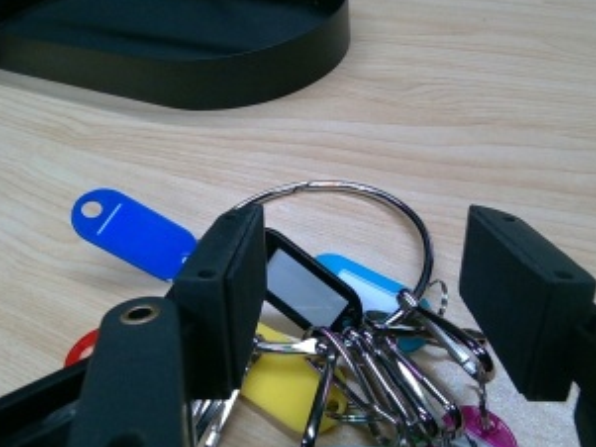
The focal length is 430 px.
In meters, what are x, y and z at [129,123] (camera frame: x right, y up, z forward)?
(-0.091, 0.054, 0.240)

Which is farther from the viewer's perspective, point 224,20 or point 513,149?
point 224,20

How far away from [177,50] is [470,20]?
0.198 metres

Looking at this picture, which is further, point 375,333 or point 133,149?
point 133,149

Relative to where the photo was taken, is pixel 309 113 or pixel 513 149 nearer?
pixel 513 149

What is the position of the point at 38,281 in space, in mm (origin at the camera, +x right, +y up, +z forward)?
(-99, -22, 172)

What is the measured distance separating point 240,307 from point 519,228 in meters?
0.059

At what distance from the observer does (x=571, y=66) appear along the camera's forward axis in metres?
0.231

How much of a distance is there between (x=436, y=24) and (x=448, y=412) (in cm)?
25.9

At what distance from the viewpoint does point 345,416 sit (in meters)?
0.114

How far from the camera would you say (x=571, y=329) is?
0.230 feet

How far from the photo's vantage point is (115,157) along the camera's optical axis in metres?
0.221

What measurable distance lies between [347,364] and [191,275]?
0.063m

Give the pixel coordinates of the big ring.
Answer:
(333, 186)

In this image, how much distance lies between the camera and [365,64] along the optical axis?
0.838 ft

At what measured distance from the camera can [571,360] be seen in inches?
2.78

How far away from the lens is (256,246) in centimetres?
9.6

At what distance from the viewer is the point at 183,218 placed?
0.186 m
